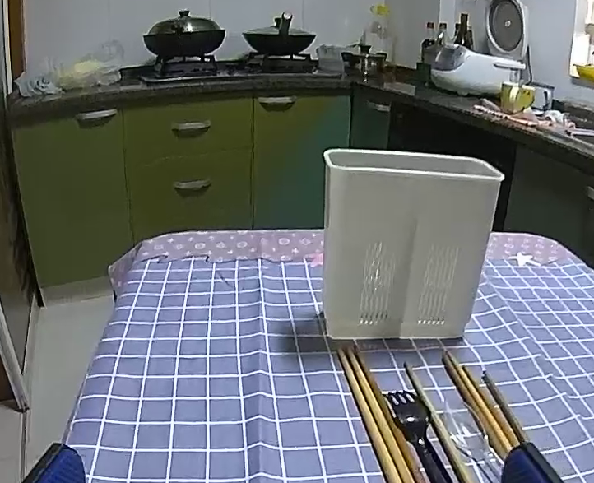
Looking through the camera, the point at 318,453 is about thirty-two centimetres away.
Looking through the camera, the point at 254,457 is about thirty-two centimetres away.
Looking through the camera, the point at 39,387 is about one hundred thirty-nine centimetres away.
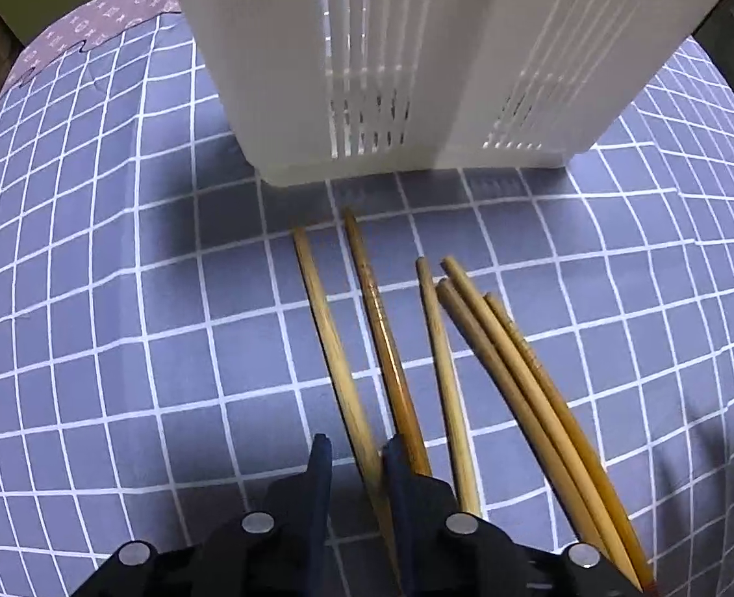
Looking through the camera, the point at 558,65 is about nine centimetres away.
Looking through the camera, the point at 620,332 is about fourteen centimetres away.
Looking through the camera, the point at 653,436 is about thirteen centimetres away.
